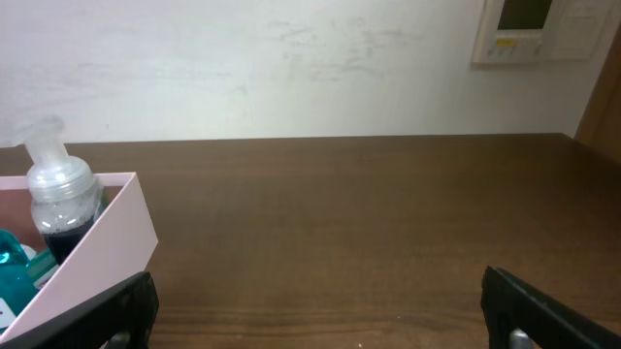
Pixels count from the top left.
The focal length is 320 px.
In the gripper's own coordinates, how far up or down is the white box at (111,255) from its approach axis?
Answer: Down: 10.5 cm
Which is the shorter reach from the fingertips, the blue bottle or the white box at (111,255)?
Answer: Nearer: the white box
